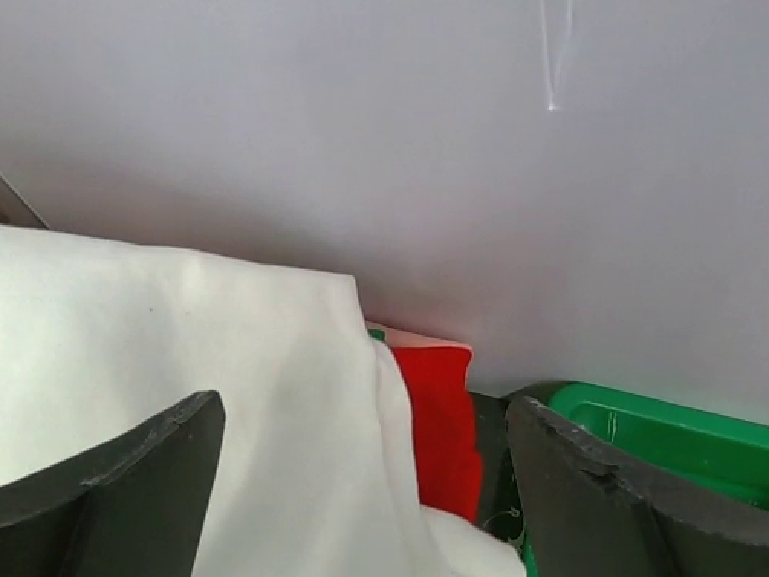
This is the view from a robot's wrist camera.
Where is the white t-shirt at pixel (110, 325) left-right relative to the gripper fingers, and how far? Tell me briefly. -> Around 7.8 centimeters left.
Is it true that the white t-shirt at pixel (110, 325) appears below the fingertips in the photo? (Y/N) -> N.
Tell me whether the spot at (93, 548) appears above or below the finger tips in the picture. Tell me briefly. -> The spot at (93, 548) appears below the finger tips in the picture.
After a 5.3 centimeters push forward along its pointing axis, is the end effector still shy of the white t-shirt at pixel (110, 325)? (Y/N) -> N
